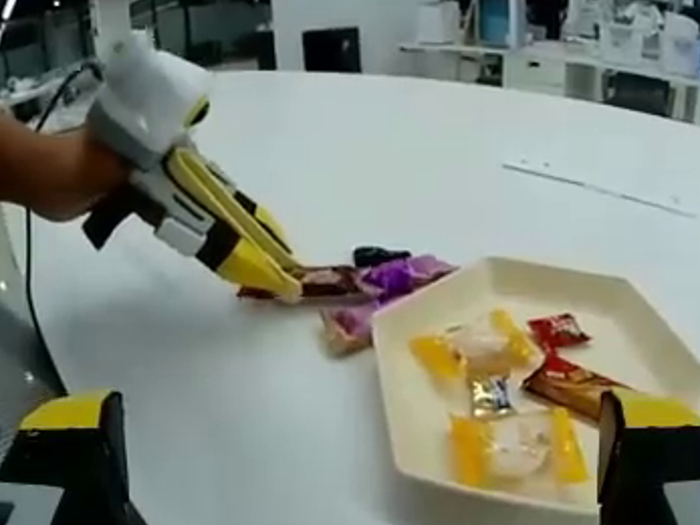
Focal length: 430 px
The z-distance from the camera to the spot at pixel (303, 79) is 55 inches.
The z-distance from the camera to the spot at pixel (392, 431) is 8 inches.
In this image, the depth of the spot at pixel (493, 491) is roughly 7 inches.
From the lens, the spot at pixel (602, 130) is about 28 inches away.
